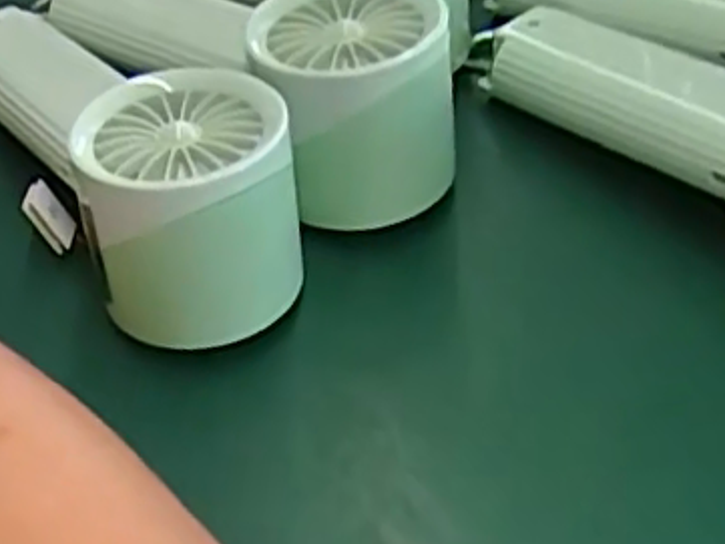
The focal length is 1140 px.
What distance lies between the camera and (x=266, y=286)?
32.8 centimetres

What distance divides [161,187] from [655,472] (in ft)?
0.506

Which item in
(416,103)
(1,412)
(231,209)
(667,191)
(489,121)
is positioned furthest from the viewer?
(489,121)

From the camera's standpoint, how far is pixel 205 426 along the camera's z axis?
0.338m

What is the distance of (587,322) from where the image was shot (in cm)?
34.5

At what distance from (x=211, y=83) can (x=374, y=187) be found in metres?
0.060

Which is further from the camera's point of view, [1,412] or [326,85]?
[326,85]

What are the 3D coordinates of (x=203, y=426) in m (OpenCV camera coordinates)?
(-0.047, 0.046, 0.338)

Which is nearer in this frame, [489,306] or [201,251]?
[201,251]

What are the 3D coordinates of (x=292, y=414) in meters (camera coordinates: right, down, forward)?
(-0.021, 0.042, 0.332)

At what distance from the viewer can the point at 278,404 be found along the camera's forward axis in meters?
0.336

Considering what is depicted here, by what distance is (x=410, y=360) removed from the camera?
337 millimetres

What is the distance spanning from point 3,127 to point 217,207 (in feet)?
0.427

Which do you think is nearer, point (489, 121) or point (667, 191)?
point (667, 191)

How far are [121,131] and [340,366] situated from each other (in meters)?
0.094

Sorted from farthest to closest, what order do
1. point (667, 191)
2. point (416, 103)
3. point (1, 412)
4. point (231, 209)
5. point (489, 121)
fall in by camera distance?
point (489, 121) → point (667, 191) → point (416, 103) → point (231, 209) → point (1, 412)

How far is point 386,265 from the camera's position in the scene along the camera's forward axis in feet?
1.179

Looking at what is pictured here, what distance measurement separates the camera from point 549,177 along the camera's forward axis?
383 mm

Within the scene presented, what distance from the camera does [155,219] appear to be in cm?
29.7

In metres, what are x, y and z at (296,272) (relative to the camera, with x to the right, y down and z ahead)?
(-0.020, 0.000, 0.344)

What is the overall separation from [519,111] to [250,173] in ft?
0.446

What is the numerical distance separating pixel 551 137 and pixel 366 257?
0.083 metres

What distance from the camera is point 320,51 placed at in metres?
0.343
